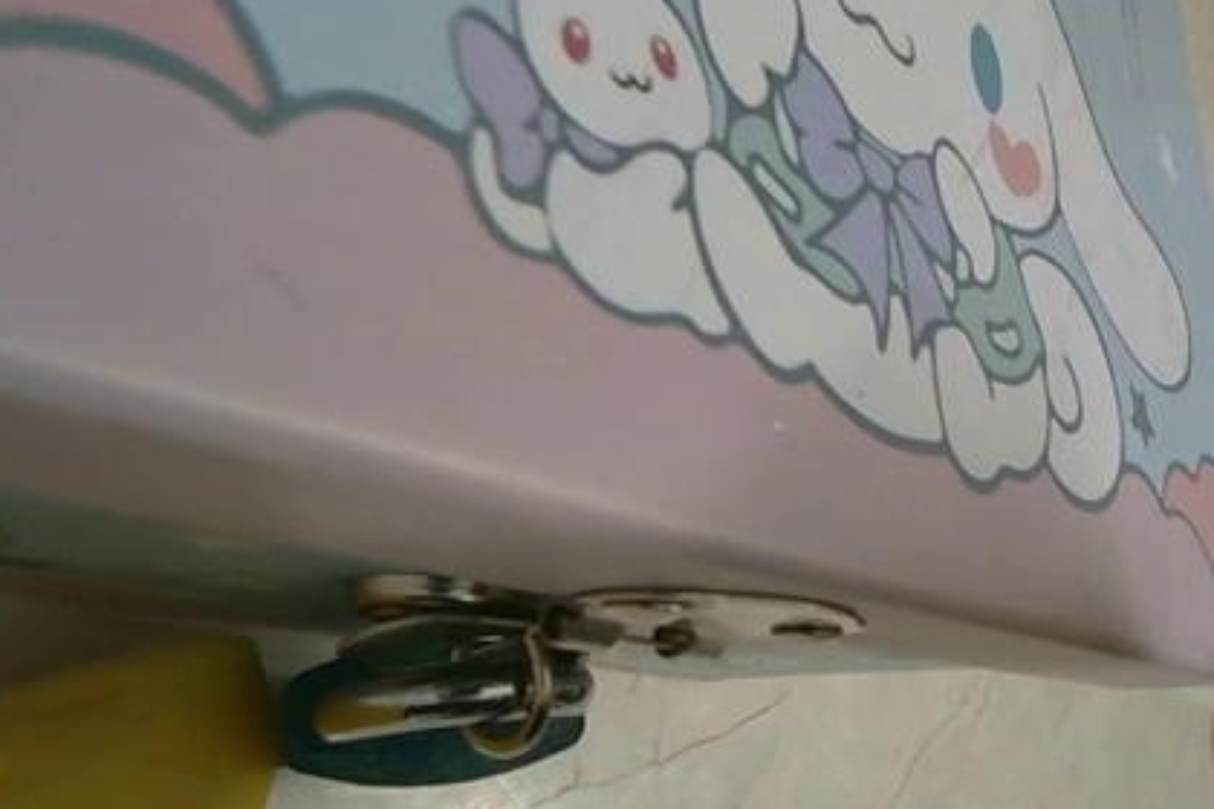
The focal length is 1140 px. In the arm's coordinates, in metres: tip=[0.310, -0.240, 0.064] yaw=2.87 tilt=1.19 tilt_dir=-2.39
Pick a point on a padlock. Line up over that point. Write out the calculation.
Padlock: pixel (429, 686)
Spot straight below the gripper: (744, 698)
Error right in the picture ≈ -0.024 m
Error up in the picture ≈ 0.000 m
Picture right, in the arm's axes = (cos(yaw), sin(yaw)) = (cos(2.87), sin(2.87)) = (-0.963, 0.268)
Picture up, in the arm's axes = (-sin(yaw), cos(yaw)) = (-0.268, -0.963)
Move = error right × picture right + error up × picture up = -0.024 × (-0.963, 0.268) + 0.000 × (-0.268, -0.963) = (0.023, -0.006) m
Goal = tip + move = (0.310, -0.240) + (0.023, -0.006) = (0.333, -0.246) m
Length of the move = √(0.023² + (-0.006)²) = 0.024 m
Lined up to begin with (within 0.02 m)? 0.024 ≥ 0.02, so no
